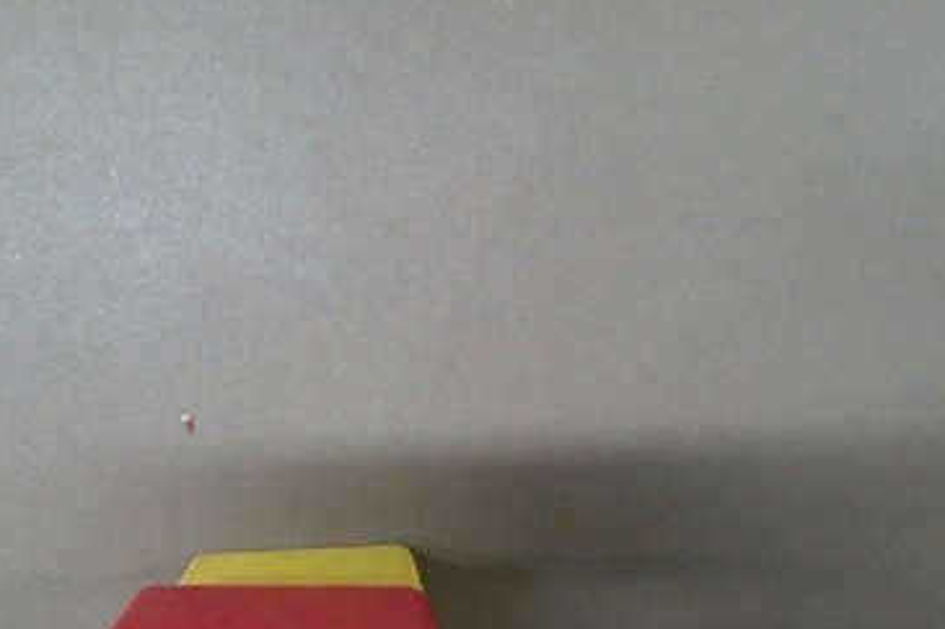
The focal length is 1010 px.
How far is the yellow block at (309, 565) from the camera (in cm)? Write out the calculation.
Physical size ≈ 4.9 cm
Edge pixels: (193, 563), (415, 568)
Size in the image = √((415 - 193)² + (568 - 563)²) = 222 px
Distance = focal length · physical size / size in the image = 1010 · 4.9 / 222 = 22.3 cm
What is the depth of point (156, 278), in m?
0.220
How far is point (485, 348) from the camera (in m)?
0.222
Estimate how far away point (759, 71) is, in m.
0.213
